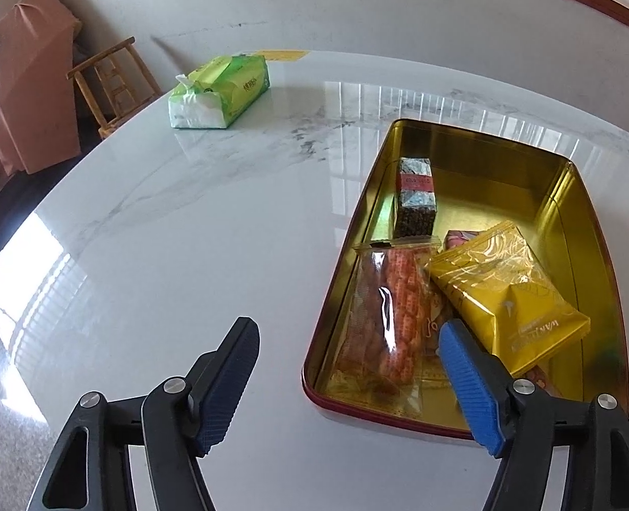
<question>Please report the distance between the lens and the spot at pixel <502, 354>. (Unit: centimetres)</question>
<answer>13.0 centimetres.</answer>
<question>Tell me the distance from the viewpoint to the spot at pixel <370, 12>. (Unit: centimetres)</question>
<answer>82.7 centimetres.</answer>
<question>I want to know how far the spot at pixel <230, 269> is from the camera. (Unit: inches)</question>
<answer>9.1 inches.</answer>
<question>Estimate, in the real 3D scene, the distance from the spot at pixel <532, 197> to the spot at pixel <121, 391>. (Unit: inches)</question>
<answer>15.0 inches.</answer>
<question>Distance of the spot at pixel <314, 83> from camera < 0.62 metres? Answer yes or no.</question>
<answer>Yes.</answer>
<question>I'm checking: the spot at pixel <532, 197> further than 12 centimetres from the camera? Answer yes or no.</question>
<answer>Yes.</answer>
